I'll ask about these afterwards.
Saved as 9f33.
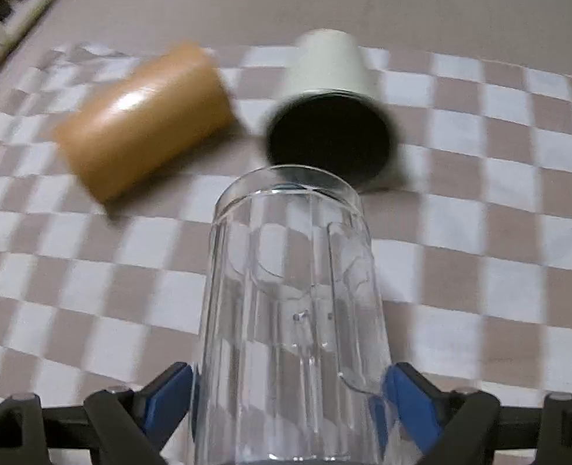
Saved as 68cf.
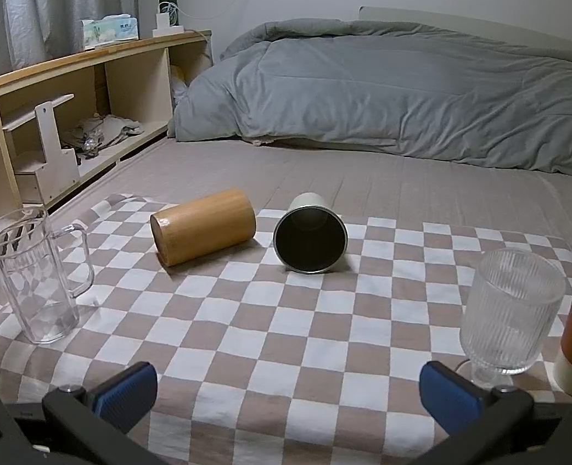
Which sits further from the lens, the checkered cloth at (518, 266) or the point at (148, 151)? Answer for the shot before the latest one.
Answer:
point at (148, 151)
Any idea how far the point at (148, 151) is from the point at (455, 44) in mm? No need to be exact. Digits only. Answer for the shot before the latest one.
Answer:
378
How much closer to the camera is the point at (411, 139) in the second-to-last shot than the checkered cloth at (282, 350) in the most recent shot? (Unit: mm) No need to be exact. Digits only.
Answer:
77
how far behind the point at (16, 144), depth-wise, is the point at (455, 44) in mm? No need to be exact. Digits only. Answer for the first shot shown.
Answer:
78
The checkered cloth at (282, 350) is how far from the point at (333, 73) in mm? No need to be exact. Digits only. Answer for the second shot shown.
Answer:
955
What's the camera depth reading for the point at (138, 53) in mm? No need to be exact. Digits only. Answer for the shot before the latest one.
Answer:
516
